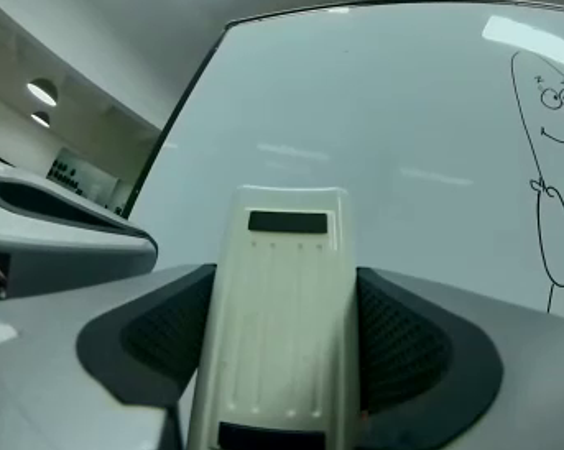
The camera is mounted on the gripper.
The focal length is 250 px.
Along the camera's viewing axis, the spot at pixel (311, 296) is 0.09 m out.
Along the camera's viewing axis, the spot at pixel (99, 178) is 3.98 m out.
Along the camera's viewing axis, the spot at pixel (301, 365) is 0.08 m out.
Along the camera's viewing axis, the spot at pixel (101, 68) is 1.67 m out.
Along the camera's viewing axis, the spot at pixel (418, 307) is 0.06 m out.
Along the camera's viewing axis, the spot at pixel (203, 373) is 0.08 m out.
